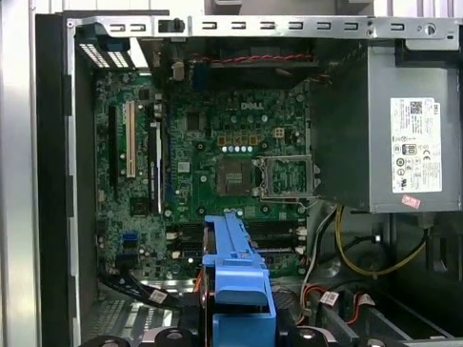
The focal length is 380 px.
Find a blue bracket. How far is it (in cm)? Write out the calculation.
Location: (244, 331)
Edges: (216, 303), (272, 299)
Span in the image = sqrt((272 - 216)**2 + (303 - 299)**2) = 56 px
Real span ~ 2.0 cm
Distance = focal length * real span / span in the image = 380 * 2.0 / 56 = 13.6 cm
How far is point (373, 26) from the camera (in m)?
0.293
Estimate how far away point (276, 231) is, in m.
0.439
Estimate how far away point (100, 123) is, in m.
0.432
